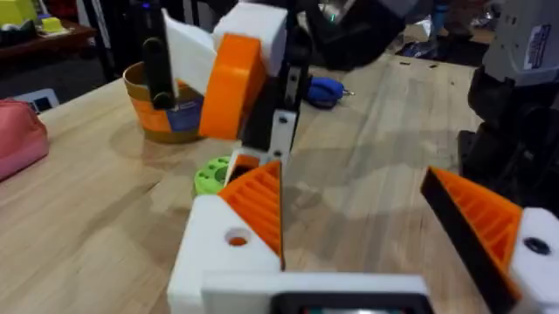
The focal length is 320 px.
Along the viewing direction, how far away is the surface at (x=99, y=232)? [m]

0.363m

Nearer to camera: the surface at (x=176, y=209), or the surface at (x=339, y=124)?

the surface at (x=176, y=209)

How much farther off is the surface at (x=376, y=100) than the surface at (x=224, y=212)? [m]

0.520m

How far is the surface at (x=339, y=124) from the surface at (x=176, y=209)? [m]

0.325m

please estimate depth for the surface at (x=175, y=226)
[m]

0.373m

Between the surface at (x=83, y=122) and the surface at (x=175, y=226), what's the distance? [m]

0.326m

How far apart are the surface at (x=376, y=100) and the surface at (x=224, y=212) in real space, point to point? [m]

0.588m

please estimate depth for the surface at (x=83, y=122)
[m]

0.562m

